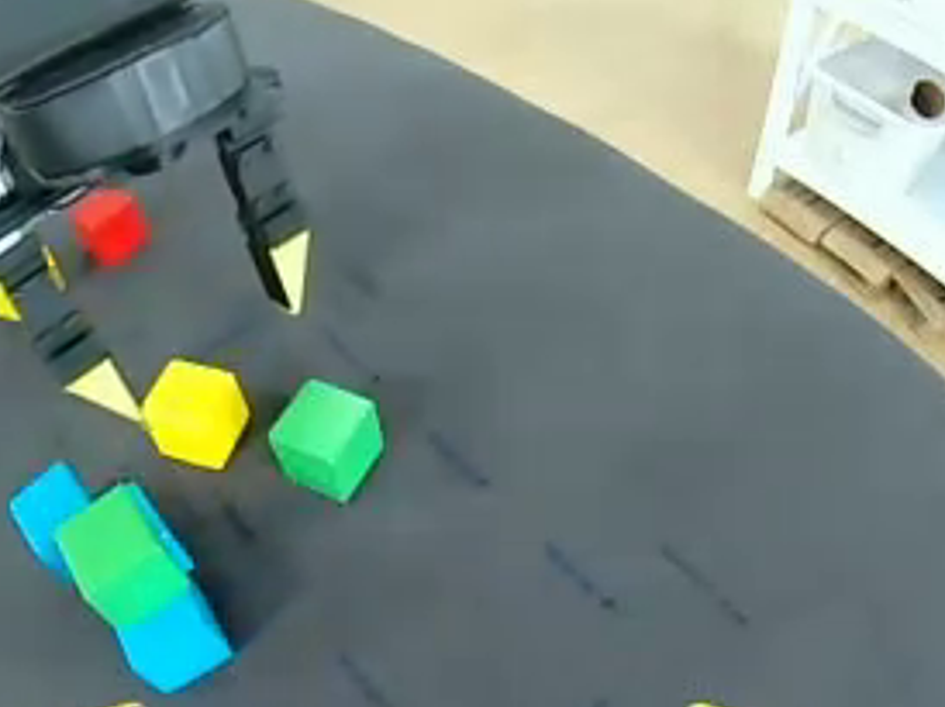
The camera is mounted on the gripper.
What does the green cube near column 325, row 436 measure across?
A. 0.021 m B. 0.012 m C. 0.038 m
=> C. 0.038 m
